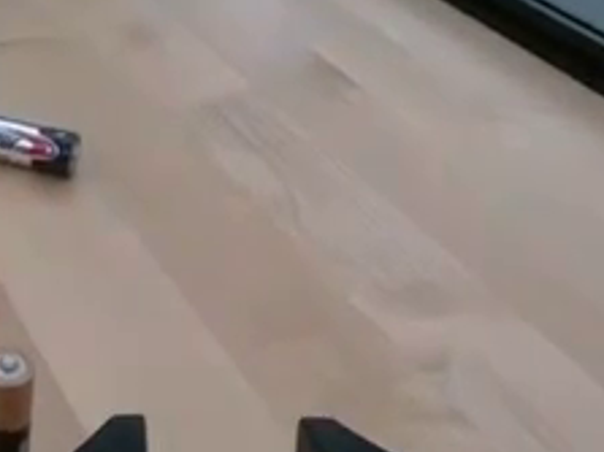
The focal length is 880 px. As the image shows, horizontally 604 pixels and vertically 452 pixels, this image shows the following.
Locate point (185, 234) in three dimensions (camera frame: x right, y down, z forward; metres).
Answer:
(-0.037, 0.003, 0.275)

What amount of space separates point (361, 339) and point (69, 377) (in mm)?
84

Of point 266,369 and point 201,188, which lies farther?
point 201,188

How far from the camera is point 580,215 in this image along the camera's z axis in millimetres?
338

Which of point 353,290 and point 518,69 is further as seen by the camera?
point 518,69

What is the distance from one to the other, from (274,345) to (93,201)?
80 mm

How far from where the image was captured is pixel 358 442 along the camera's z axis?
99 millimetres

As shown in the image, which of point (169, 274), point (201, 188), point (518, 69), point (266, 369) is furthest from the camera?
point (518, 69)

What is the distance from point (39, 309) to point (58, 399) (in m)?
0.034

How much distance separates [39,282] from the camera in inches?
9.47

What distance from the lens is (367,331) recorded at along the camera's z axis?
10.10 inches

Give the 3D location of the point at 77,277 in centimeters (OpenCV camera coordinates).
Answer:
(-6.4, 1.5, 24.6)

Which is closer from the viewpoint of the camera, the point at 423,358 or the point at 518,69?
the point at 423,358

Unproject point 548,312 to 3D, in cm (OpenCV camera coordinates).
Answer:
(7.3, 2.7, 28.4)

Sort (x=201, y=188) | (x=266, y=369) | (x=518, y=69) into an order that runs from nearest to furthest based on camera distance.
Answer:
(x=266, y=369) < (x=201, y=188) < (x=518, y=69)

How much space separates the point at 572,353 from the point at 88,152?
0.547 ft

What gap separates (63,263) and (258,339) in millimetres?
61

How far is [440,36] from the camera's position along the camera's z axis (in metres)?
0.455

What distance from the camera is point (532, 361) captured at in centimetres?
26.2

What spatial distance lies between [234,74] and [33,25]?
0.090m

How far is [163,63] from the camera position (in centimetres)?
36.9

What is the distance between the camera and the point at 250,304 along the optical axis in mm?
255

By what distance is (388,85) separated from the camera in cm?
39.8
